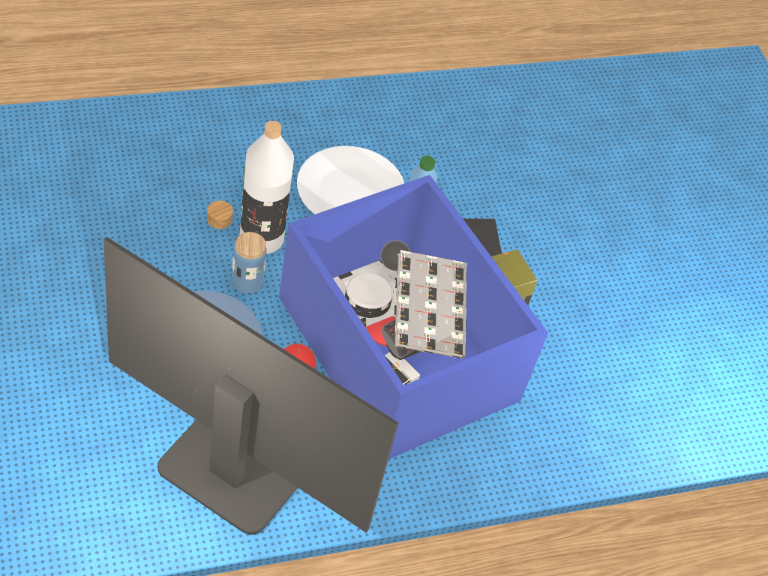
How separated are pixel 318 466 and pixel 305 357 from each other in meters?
0.327

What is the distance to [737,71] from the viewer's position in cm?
314.8

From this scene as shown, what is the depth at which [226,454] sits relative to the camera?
2.220m

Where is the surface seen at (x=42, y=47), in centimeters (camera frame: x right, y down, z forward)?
(-107.1, -75.3, 418.7)

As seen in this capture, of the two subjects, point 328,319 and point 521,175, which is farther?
point 521,175

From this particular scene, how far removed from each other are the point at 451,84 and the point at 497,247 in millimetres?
514

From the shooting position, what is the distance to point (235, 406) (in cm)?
209.6

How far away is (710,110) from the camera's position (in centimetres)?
305.2

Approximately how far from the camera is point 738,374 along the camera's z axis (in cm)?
259.9

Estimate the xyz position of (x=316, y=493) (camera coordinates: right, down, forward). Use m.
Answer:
(-0.110, 0.337, 2.189)

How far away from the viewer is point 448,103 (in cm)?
294.8

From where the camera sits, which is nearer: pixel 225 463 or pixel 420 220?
pixel 225 463

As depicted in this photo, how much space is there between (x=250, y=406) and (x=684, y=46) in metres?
2.981

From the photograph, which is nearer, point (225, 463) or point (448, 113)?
point (225, 463)

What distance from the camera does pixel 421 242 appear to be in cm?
260.3

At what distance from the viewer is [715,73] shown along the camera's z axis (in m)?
3.133

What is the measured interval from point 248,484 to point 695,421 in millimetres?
854
